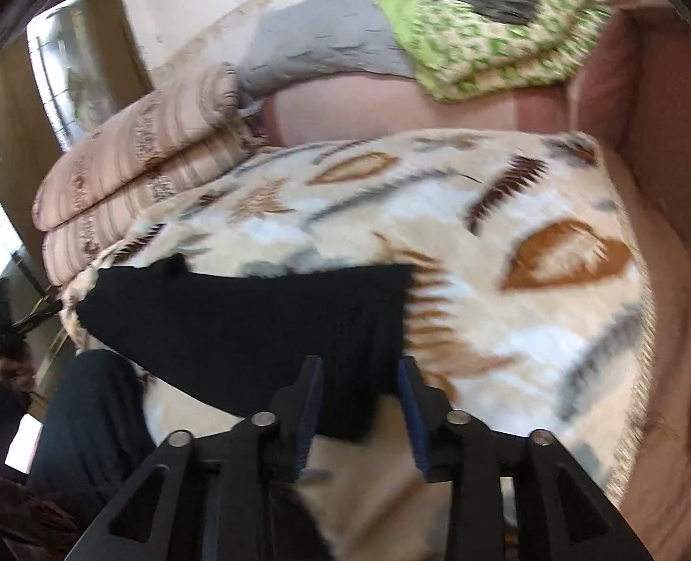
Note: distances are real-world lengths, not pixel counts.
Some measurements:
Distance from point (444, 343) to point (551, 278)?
0.126 m
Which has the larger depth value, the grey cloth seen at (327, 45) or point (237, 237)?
the grey cloth seen at (327, 45)
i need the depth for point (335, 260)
0.318 m
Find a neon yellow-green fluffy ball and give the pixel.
I can't spot any neon yellow-green fluffy ball.
